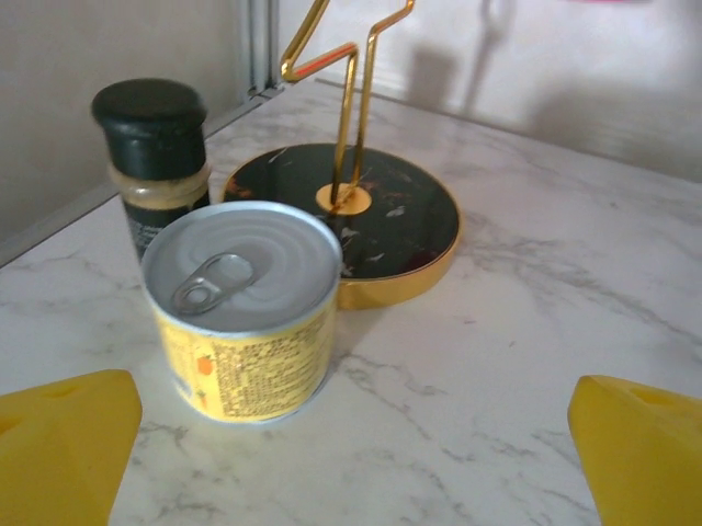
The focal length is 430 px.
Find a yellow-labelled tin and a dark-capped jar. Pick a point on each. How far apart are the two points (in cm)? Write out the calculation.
Yellow-labelled tin: pixel (244, 309), depth: about 15.0 cm
Dark-capped jar: pixel (154, 153), depth: about 16.0 cm
Gap across the image: about 6.8 cm
Depth gap = 16.0 - 15.0 = 1.0 cm
Distance = sqrt(gap across the image^2 + depth gap^2) = sqrt(6.8^2 + 1.0^2) = 6.9 cm
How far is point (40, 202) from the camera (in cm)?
29.0
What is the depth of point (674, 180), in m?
0.40
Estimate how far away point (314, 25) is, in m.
0.16
